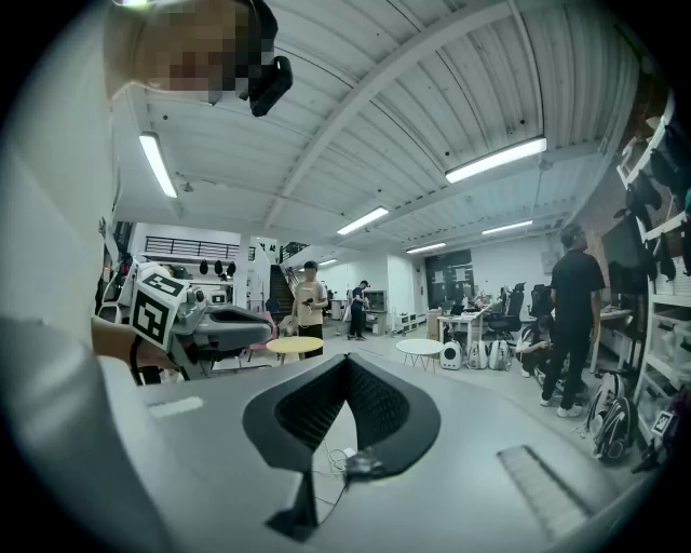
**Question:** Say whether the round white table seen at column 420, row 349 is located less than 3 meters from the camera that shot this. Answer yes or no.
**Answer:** Yes.

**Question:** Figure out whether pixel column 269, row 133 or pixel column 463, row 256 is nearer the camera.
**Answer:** Pixel column 269, row 133.

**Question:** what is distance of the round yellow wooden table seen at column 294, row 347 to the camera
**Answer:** 1.47 meters.

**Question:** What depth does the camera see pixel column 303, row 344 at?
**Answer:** 1.60 meters.

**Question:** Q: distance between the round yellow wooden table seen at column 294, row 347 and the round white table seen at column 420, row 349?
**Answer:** 1.23 meters.

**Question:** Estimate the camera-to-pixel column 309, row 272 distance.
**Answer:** 2.15 meters.

